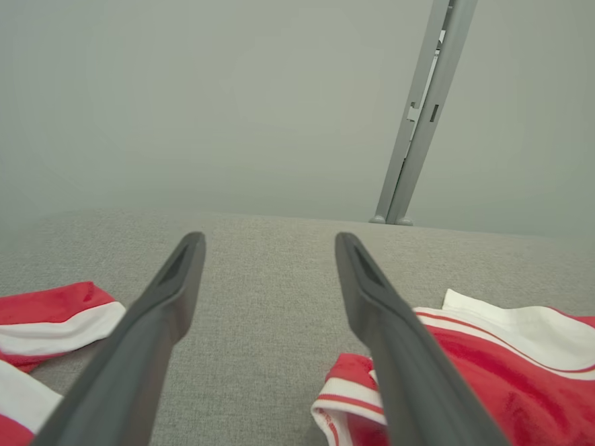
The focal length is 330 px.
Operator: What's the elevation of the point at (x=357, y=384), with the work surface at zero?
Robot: Its height is 42 mm.
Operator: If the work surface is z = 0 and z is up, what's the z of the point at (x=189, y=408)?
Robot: Its height is 0 mm.
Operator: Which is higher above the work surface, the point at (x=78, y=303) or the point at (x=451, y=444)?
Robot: It's the point at (x=451, y=444).
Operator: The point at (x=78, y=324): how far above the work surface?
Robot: It's 25 mm up.
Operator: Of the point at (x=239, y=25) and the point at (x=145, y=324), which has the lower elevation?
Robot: The point at (x=145, y=324) is lower.
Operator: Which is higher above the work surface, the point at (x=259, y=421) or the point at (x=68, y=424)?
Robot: The point at (x=68, y=424) is higher.
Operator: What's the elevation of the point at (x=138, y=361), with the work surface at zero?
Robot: It's 152 mm up.
